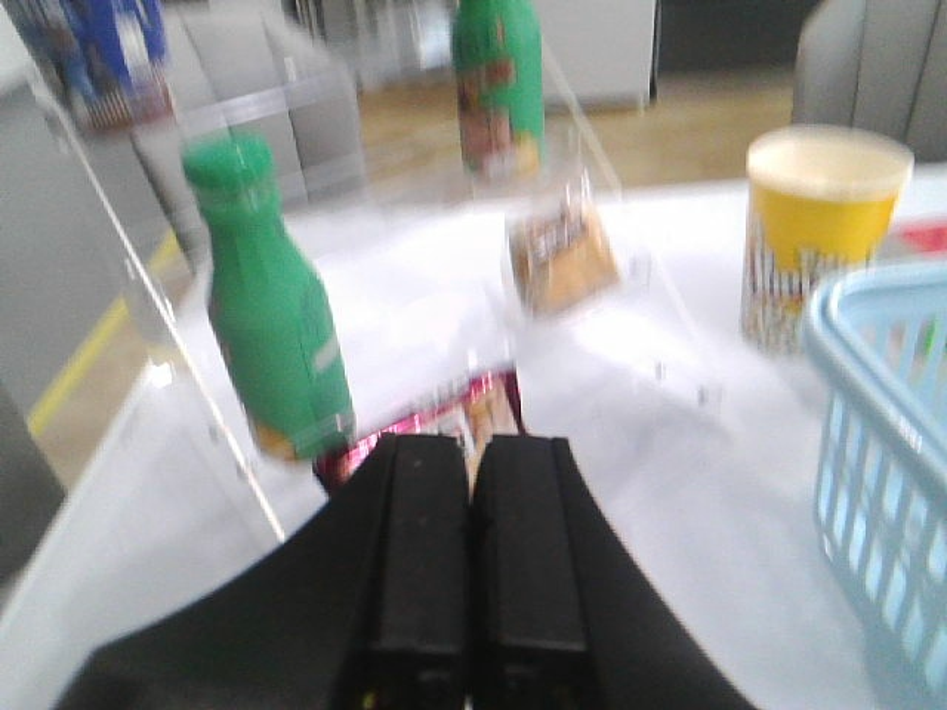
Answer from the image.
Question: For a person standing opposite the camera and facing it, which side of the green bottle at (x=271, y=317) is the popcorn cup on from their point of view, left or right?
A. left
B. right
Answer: A

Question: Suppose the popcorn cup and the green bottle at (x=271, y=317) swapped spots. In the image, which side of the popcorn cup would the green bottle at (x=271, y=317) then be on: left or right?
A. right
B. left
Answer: A

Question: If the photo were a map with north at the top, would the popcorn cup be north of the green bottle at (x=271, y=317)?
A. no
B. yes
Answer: B

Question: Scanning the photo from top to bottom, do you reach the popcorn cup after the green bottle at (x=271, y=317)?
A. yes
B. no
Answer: B

